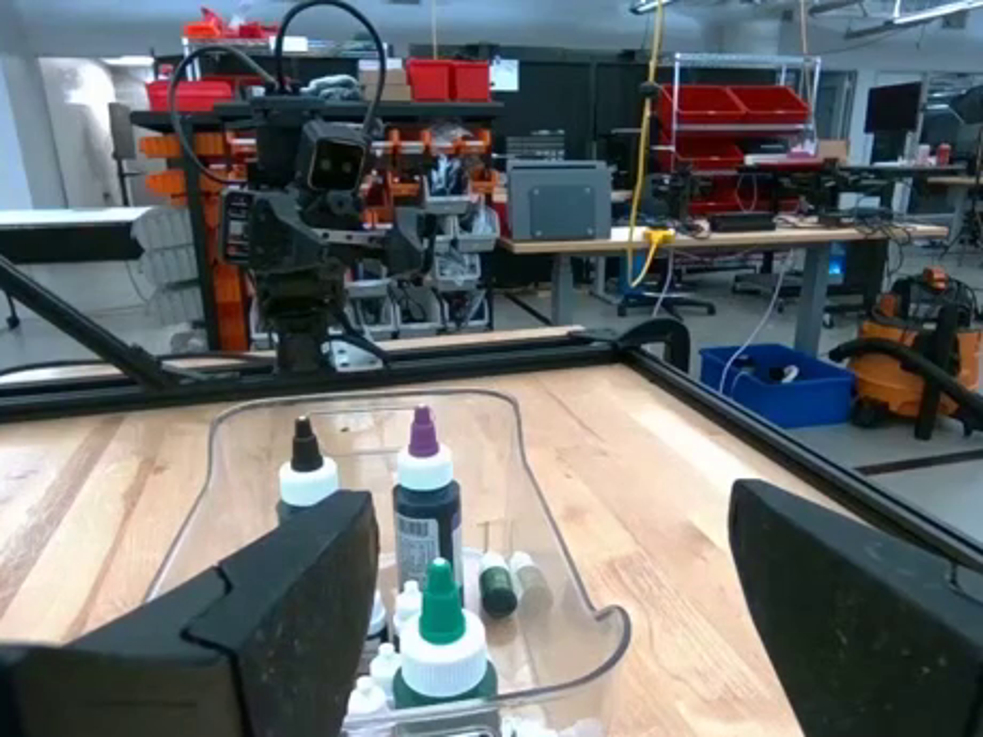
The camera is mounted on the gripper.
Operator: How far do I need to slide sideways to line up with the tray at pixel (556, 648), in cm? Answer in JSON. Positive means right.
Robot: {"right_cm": 2.3}
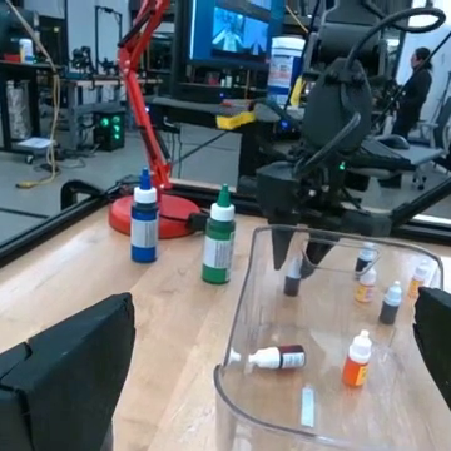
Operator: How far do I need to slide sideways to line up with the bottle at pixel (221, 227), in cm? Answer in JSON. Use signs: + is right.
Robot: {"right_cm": -2.6}
